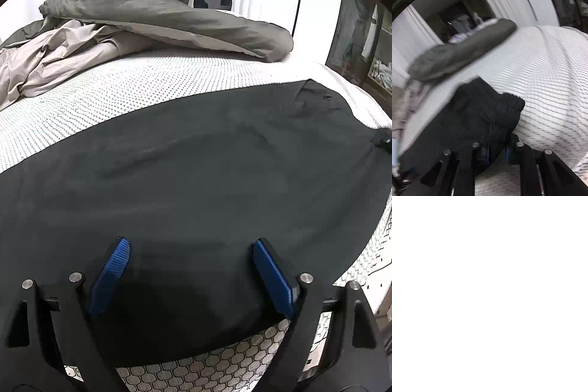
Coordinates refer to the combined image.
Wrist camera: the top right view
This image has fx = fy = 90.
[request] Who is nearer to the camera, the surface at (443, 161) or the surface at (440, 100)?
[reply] The surface at (443, 161).
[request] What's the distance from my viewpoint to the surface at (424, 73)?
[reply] Approximately 53.5 centimetres.
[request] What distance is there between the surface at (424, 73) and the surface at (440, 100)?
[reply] Approximately 35.1 centimetres.
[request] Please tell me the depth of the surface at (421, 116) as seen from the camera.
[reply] Approximately 42.7 centimetres.
